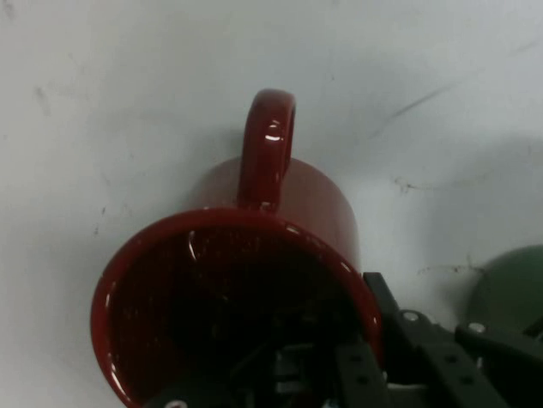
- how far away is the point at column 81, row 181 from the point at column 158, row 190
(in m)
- 0.043 m
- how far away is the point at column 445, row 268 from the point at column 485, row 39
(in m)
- 0.110 m
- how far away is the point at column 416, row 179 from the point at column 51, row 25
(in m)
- 0.198 m
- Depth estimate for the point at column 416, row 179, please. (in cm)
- 25.3 cm
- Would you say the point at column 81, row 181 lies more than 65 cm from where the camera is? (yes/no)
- no
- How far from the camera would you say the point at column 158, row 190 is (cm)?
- 27.5 cm
